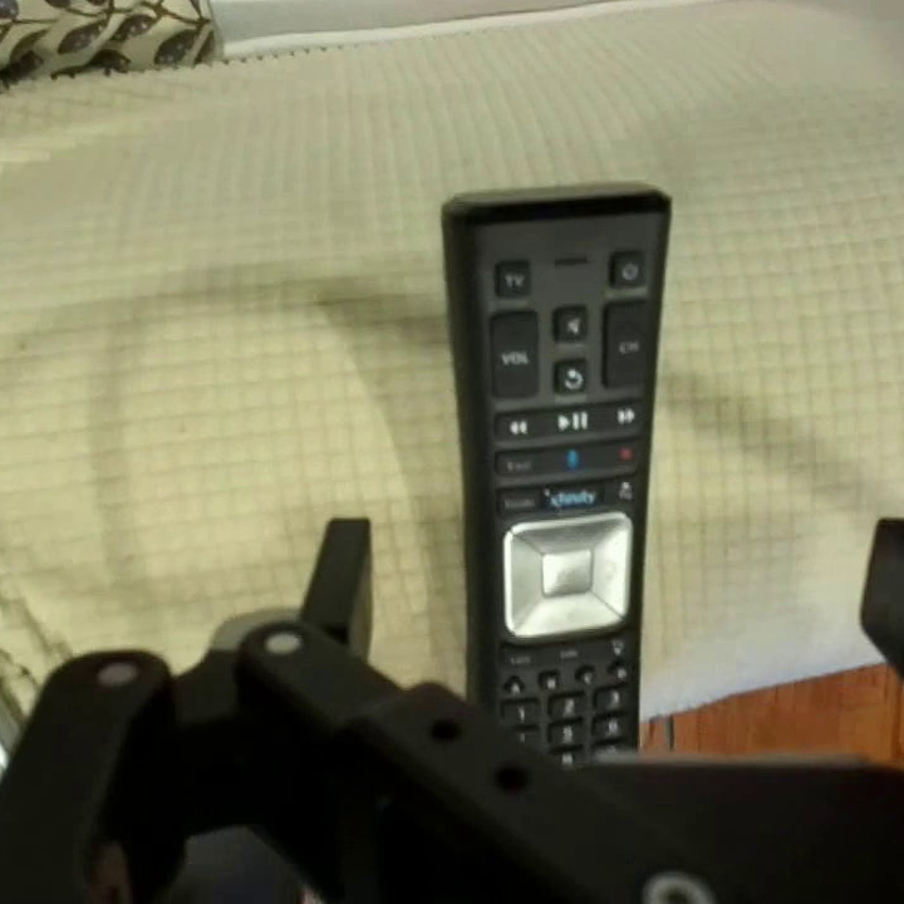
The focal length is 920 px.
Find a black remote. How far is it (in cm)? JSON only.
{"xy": [554, 249], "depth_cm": 20.2}
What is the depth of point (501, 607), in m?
0.23
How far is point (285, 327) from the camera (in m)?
0.25
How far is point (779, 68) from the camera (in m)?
0.32
